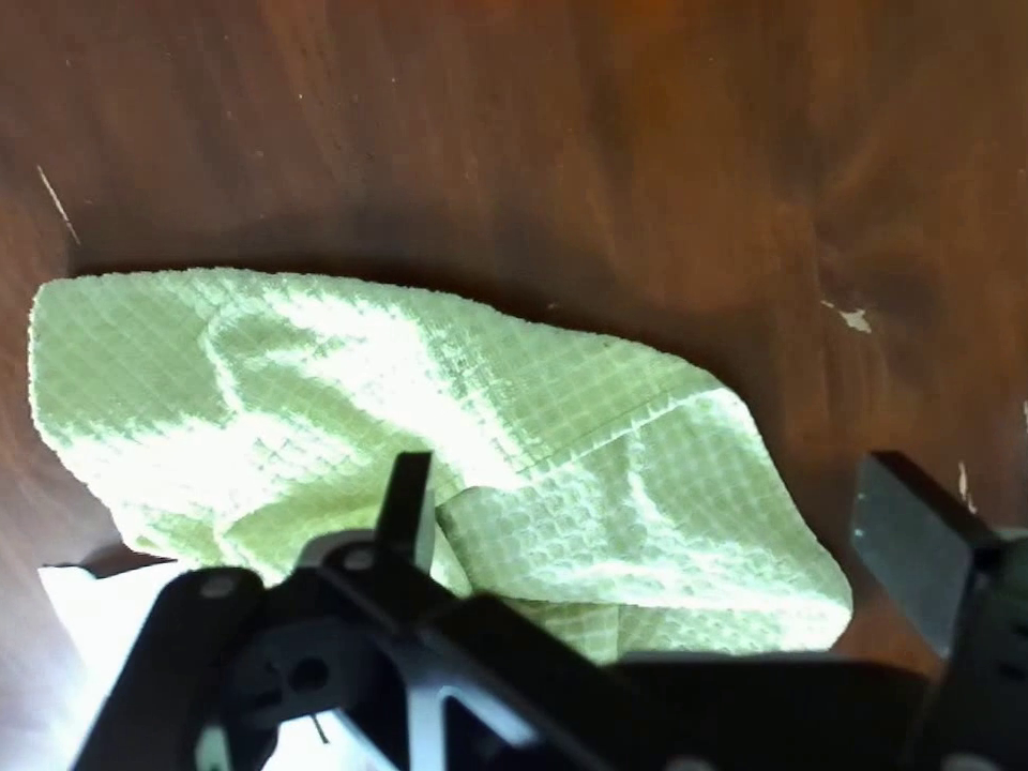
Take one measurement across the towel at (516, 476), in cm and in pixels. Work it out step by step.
Real span ≈ 36.4 cm
Endpoints: (28, 362), (823, 548)
Apparent span = √((823 - 28)² + (548 - 362)²) = 816 px
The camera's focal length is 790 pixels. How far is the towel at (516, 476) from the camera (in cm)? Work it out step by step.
Distance = focal length × real span / apparent span = 790 × 36.4 / 816 = 35.2 cm
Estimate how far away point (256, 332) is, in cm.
33.8
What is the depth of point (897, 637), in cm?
38.9
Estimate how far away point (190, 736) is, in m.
0.081
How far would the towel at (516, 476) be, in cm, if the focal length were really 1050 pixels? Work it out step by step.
Distance = focal length × real span / apparent span = 1050 × 36.4 / 816 = 46.8 cm
